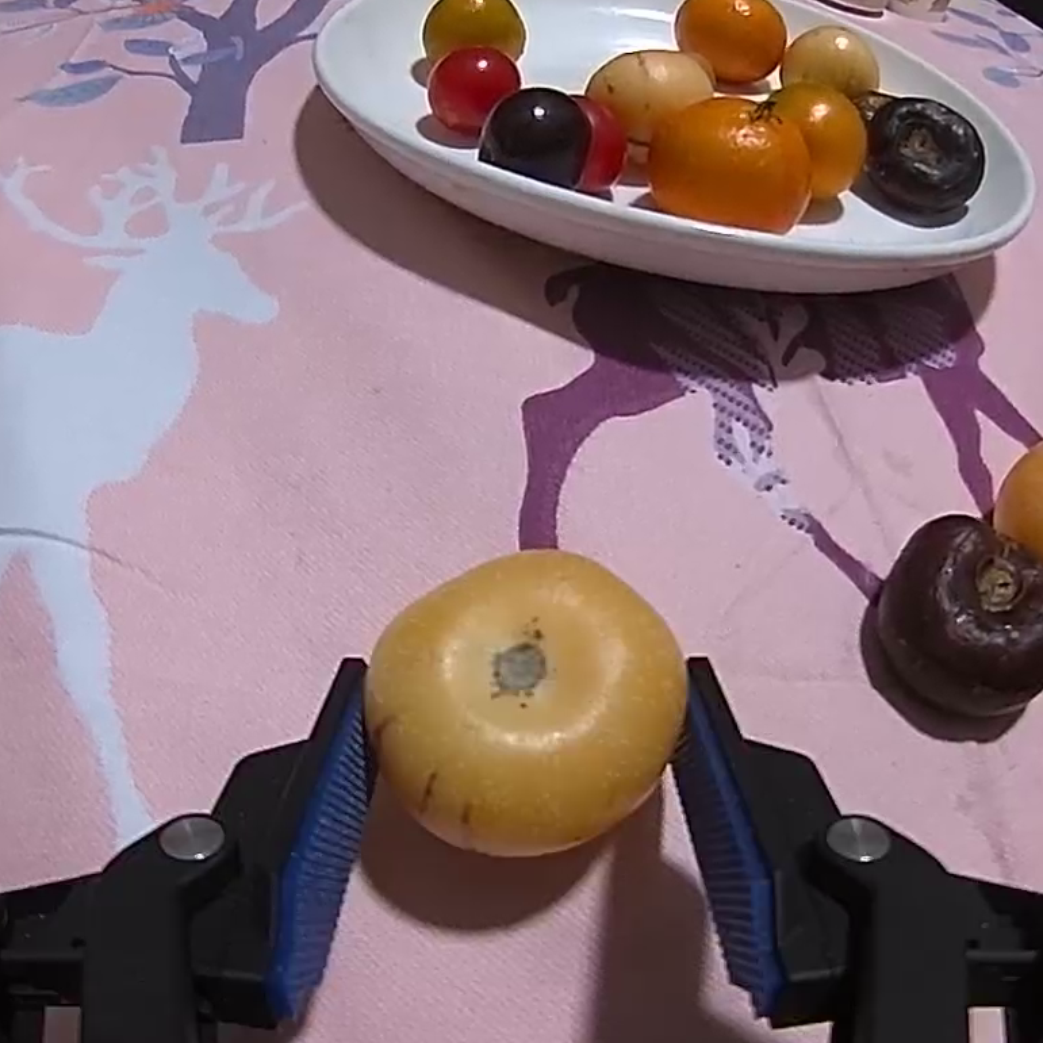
Toward the pale yellow fruit at column 522, row 706: must the orange at column 733, row 163 shift left or right in the frame?

Left

To get to the pale yellow fruit at column 522, row 706, what vertical direction in the photo does the white plate at column 583, row 10 need to move in?

Down

In image coordinates, must the pale yellow fruit at column 522, row 706 move up or down to reach the orange at column 733, row 163?

Up

Look at the orange at column 733, row 163. Is the pale yellow fruit at column 522, row 706 farther from the camera than that, or closer?

Closer

Compared with the orange at column 733, row 163, is the white plate at column 583, row 10 farther from the camera or closer to it?

Farther

